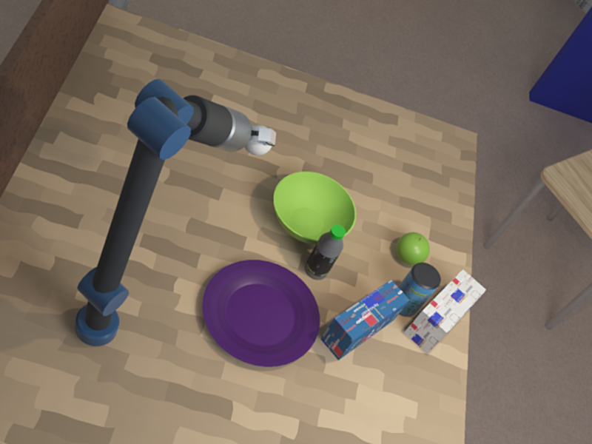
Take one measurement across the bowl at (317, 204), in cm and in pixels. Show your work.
True span ≈ 17.5 cm
Edge pixels: (277, 217), (349, 195)
Apparent span = √((349 - 277)² + (217 - 195)²) = 75 px
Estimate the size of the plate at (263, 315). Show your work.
True span ≈ 24.2 cm
Edge pixels: (219, 271), (303, 355)
Apparent span = √((303 - 219)² + (355 - 271)²) = 119 px
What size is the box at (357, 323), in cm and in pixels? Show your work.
True span ≈ 19.2 cm
Edge pixels: (326, 346), (402, 291)
Apparent span = √((402 - 326)² + (346 - 291)²) = 94 px
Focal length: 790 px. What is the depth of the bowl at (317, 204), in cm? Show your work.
Depth = focal length · true span / apparent span = 790 · 17.5 / 75 = 184.3 cm
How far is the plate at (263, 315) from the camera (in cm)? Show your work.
Depth = focal length · true span / apparent span = 790 · 24.2 / 119 = 160.7 cm
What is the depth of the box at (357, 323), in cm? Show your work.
Depth = focal length · true span / apparent span = 790 · 19.2 / 94 = 161.4 cm
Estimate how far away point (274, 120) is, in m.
1.932
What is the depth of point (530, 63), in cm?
386.4
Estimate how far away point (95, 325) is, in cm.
142.8
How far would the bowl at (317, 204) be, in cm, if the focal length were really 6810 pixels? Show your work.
Depth = focal length · true span / apparent span = 6810 · 17.5 / 75 = 1589.0 cm
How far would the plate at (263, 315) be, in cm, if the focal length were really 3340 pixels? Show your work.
Depth = focal length · true span / apparent span = 3340 · 24.2 / 119 = 679.2 cm
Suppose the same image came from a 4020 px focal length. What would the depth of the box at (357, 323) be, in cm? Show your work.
Depth = focal length · true span / apparent span = 4020 · 19.2 / 94 = 821.1 cm
